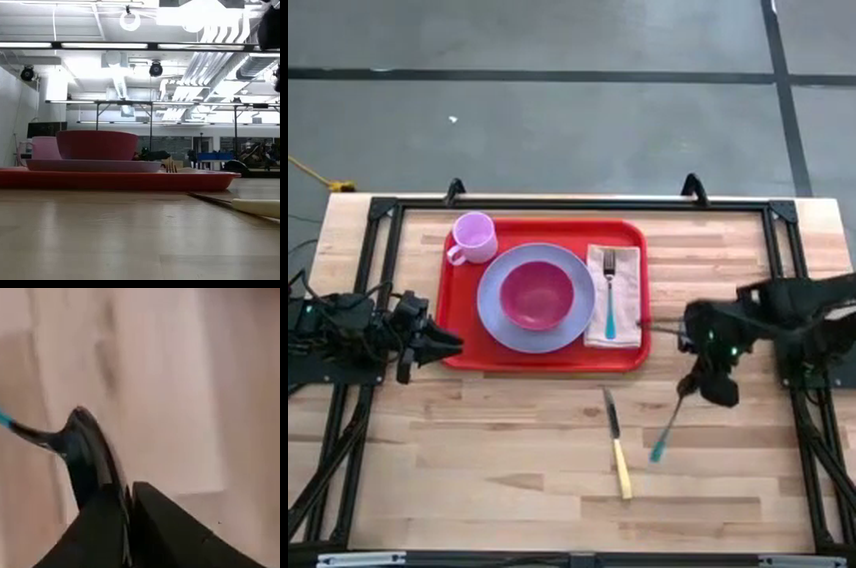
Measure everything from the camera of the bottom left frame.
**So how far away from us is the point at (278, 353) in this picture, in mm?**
204 mm

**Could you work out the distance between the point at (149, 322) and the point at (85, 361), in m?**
0.040 m

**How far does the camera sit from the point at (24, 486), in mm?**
235 mm

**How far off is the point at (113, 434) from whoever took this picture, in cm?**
22.2 cm

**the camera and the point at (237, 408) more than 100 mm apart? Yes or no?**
Yes

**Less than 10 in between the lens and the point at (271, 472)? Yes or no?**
Yes

